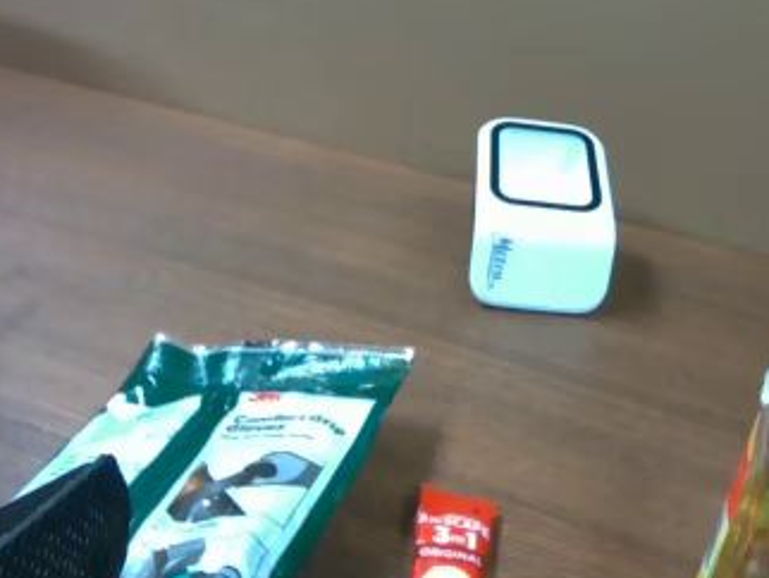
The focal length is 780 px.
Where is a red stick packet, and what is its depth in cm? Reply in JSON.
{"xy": [452, 529], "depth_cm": 31.1}
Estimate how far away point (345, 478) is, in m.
0.295
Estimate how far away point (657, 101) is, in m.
0.605
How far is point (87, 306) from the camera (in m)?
0.430
